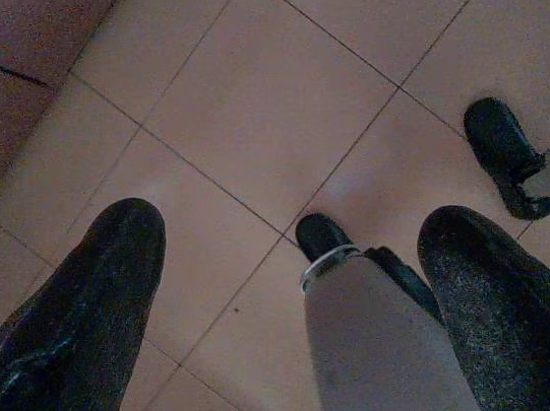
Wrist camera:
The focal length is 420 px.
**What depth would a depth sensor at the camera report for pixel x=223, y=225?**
27.2 in

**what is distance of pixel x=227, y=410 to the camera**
29.0 in

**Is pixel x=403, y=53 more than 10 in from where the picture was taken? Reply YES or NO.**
YES

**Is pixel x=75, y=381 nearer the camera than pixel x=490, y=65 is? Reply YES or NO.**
YES

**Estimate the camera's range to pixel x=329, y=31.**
25.0 in

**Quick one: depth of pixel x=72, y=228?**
27.8 in

